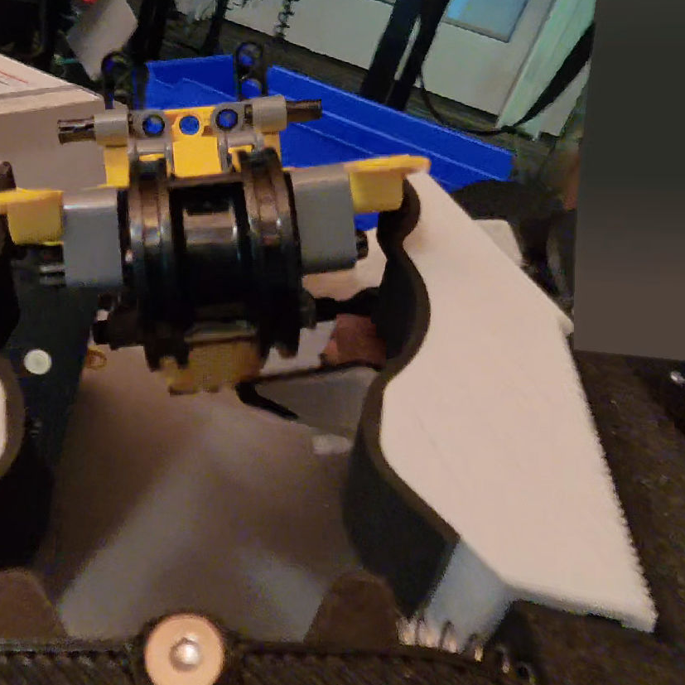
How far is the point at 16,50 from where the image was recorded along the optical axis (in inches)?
80.67

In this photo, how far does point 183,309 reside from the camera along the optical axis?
4.33 inches

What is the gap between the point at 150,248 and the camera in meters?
0.10

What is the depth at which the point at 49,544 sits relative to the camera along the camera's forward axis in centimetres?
23.6

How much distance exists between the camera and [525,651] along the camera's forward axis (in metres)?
0.07

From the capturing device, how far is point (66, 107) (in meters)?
0.63

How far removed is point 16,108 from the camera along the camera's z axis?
0.57 metres
